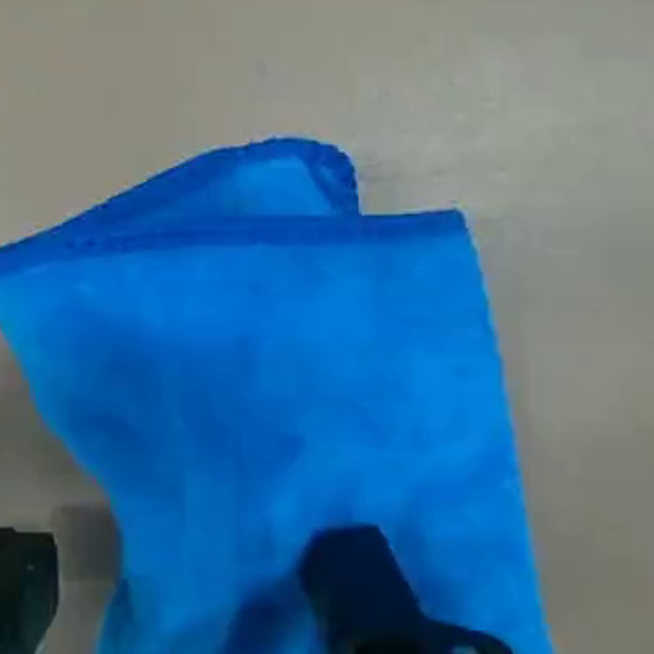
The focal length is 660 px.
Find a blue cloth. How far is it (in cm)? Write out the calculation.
Location: (269, 432)
Endpoints: (103, 486), (505, 387)
Apparent size = √((505 − 103)² + (486 − 387)²) = 414 px
True size ≈ 8.6 cm
Distance from the camera = focal length × true size / apparent size = 660 × 8.6 / 414 = 13.7 cm
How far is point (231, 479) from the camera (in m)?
0.130
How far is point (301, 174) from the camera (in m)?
0.142
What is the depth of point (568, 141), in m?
0.168
